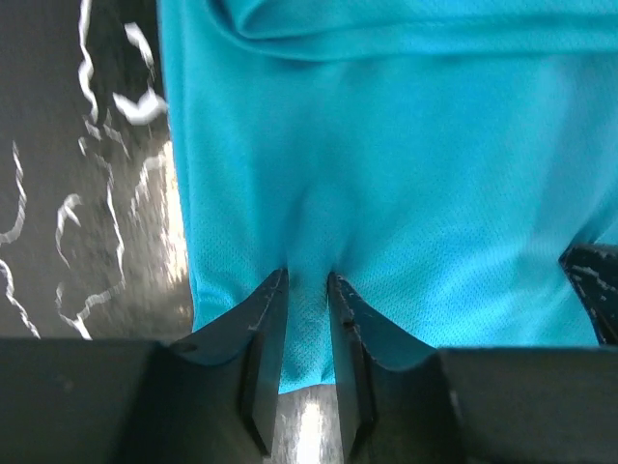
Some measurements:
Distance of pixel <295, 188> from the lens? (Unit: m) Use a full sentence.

The estimated depth of pixel <295, 188> from the camera is 0.134m.

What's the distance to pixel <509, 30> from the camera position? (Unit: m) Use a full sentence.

Pixel <509, 30> lies at roughly 0.119m from the camera.

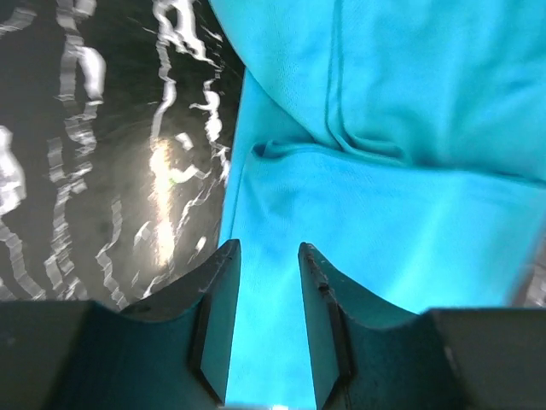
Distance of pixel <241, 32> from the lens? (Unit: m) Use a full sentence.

The estimated depth of pixel <241, 32> from the camera is 0.177m.

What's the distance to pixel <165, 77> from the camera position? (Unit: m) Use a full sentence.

Pixel <165, 77> lies at roughly 0.190m from the camera.

